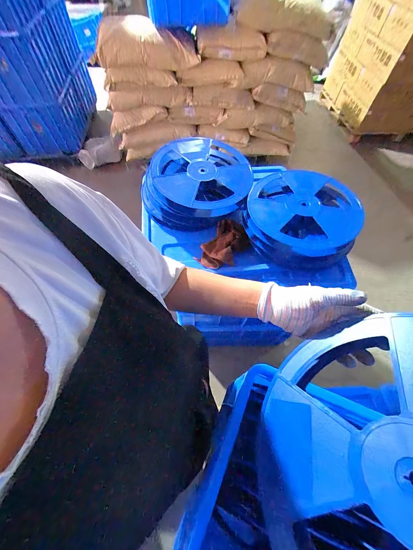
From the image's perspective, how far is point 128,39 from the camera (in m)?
1.471

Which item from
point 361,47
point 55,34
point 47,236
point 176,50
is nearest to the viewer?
point 47,236

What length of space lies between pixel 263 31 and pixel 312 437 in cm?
220.2

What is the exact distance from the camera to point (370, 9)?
1614 mm

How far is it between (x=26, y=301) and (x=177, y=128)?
209.8 centimetres

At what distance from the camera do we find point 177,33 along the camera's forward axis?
59.32 inches

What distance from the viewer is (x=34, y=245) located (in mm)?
179

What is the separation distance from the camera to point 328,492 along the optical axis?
241mm

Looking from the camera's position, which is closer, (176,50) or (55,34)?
(176,50)

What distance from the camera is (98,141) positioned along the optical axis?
208.5 centimetres

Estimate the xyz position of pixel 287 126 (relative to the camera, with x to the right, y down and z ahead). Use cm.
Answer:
(65.7, -120.2, 181.4)

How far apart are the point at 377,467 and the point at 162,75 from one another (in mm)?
1995

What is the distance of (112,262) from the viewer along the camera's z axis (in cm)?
23.1

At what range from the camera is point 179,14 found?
1.565 meters

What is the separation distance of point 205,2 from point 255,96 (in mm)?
574

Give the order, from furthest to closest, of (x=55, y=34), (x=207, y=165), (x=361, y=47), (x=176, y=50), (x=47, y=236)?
1. (x=361, y=47)
2. (x=55, y=34)
3. (x=176, y=50)
4. (x=207, y=165)
5. (x=47, y=236)

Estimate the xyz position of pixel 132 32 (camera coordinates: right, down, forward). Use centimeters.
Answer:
(-48.4, -159.5, 147.7)

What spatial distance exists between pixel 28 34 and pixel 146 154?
98.2 cm

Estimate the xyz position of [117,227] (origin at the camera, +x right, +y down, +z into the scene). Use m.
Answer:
(-0.103, -0.055, 0.260)

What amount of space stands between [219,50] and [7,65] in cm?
140.2

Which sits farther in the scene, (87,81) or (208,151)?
(87,81)

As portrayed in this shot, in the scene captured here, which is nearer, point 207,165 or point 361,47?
point 207,165

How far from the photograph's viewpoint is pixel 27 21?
4.765 ft
